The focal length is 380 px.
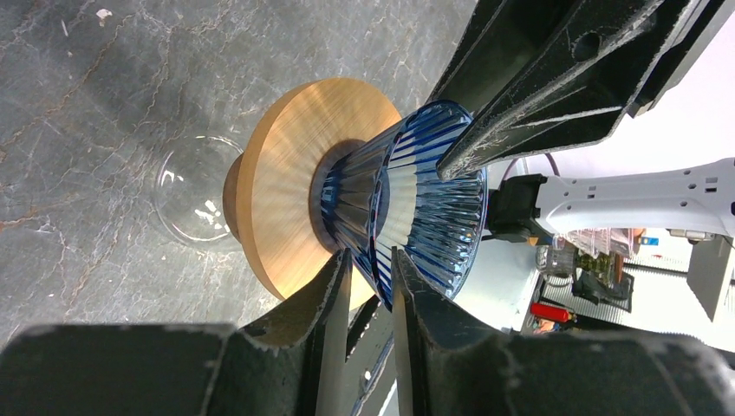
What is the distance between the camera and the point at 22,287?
0.204 m

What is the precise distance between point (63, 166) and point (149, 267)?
0.080 m

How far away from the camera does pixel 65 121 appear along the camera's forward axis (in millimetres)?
211

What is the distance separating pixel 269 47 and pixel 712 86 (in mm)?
661

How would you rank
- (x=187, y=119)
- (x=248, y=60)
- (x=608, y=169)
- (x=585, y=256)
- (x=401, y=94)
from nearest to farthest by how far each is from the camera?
1. (x=187, y=119)
2. (x=248, y=60)
3. (x=401, y=94)
4. (x=608, y=169)
5. (x=585, y=256)

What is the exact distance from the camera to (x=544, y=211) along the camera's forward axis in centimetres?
47.4

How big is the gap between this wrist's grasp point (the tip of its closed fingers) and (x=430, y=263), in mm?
61

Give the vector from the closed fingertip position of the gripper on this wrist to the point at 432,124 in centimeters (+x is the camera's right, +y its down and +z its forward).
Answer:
(2.9, -5.7, 2.0)

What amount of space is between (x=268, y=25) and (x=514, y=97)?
241mm

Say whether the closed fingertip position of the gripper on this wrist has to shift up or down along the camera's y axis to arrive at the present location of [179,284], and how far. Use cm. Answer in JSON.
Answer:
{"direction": "down", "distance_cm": 3.7}

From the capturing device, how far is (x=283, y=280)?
0.162 meters

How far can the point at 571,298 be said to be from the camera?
3902 mm

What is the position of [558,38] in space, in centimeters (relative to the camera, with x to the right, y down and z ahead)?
(6.5, -5.9, 13.0)

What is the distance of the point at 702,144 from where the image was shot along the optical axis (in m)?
0.636

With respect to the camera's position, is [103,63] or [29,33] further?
[103,63]

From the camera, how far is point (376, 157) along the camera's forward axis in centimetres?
14.4

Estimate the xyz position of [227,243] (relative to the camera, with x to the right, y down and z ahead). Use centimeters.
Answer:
(-11.7, 2.7, 29.9)

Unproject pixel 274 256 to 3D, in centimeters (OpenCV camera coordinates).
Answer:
(-4.2, 2.0, 15.7)

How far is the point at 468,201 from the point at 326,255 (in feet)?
0.263

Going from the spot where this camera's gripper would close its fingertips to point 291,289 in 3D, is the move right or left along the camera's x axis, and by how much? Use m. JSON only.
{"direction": "left", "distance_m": 0.035}

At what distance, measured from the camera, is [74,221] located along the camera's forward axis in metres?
0.219

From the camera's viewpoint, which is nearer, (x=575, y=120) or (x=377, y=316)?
(x=575, y=120)

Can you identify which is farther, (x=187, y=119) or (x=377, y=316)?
(x=377, y=316)

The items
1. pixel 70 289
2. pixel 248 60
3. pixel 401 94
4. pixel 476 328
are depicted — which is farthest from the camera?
pixel 401 94

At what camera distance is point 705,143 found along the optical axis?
2.074ft

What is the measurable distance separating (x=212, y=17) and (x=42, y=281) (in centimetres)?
20.3

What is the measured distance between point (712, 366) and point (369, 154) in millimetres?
130
